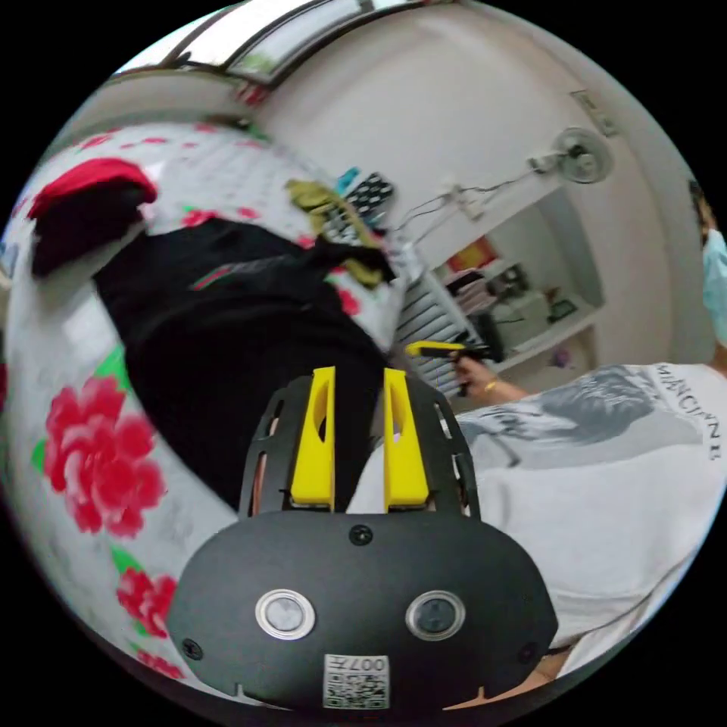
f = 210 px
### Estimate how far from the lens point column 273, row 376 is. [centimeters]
37.8

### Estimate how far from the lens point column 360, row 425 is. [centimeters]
49.6

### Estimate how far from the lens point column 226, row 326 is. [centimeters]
34.4

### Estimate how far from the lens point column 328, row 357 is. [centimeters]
49.8

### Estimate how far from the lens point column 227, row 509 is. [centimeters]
23.3

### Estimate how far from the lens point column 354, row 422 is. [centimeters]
48.2

